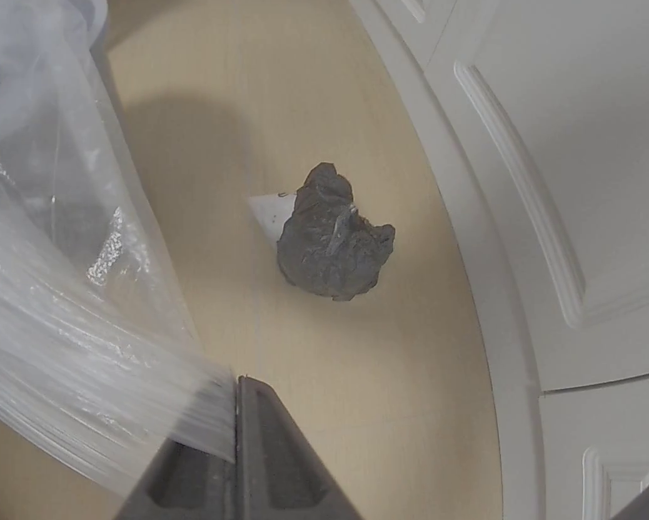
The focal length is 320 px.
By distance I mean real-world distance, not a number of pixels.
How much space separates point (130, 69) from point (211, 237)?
360mm

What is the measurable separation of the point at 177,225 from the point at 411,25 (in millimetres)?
434

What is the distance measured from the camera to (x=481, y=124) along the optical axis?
32.4 centimetres

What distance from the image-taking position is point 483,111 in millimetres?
322

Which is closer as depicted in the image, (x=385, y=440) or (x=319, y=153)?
(x=385, y=440)

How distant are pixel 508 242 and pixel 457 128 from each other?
0.145m

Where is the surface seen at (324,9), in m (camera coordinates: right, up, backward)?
(0.031, 0.536, -0.586)

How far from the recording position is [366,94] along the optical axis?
0.495 metres

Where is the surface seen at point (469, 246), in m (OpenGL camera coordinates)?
(0.179, 0.013, -0.398)

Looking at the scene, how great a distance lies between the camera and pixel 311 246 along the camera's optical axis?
24.1 cm

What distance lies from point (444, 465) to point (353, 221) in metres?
0.289

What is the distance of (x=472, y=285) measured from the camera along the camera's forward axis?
1.312 feet

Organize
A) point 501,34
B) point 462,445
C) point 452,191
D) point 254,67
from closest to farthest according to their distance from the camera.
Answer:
1. point 501,34
2. point 462,445
3. point 452,191
4. point 254,67

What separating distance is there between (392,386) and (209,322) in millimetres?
205

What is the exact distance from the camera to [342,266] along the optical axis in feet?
0.737

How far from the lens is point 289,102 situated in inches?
17.88

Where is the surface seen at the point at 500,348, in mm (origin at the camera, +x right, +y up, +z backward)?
(197, -99, -351)

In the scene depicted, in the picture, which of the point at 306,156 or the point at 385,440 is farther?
the point at 306,156

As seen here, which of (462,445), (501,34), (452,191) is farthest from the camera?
(452,191)

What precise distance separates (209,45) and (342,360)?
1.796 ft

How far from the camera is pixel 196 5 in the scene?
0.521 meters

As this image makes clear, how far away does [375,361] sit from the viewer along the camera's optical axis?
0.349 m
